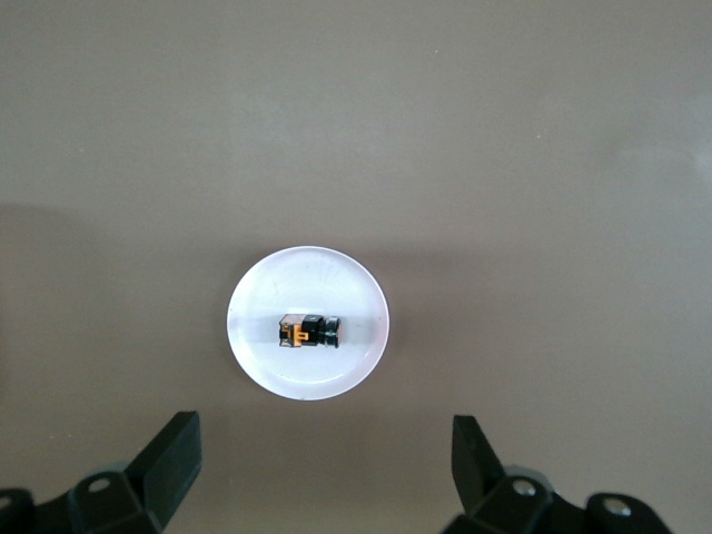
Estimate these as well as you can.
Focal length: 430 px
The Euclidean distance from the gripper fingertips to the small white plate located at (317, 280) is 34.3 centimetres.
